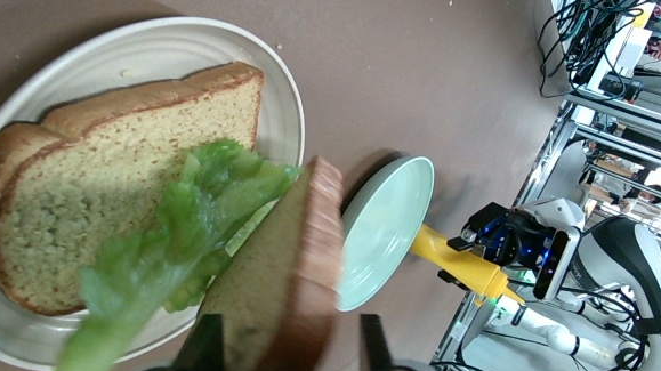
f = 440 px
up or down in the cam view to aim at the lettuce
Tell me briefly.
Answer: Shift up, then it points at the lettuce.
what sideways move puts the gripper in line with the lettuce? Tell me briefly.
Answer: Just about 6.2 centimeters left.
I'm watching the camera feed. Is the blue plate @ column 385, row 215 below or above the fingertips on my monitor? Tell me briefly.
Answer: The blue plate @ column 385, row 215 appears above the fingertips in the picture.
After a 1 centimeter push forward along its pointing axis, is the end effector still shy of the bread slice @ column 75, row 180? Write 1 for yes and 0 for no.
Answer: 1
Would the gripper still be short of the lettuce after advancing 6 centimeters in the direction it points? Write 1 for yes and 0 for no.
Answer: 0
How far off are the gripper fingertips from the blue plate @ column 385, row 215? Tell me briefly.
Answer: roughly 38.1 centimeters
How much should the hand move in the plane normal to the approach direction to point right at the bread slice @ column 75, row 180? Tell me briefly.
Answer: It's 9.1 centimeters left and 5.6 centimeters up.
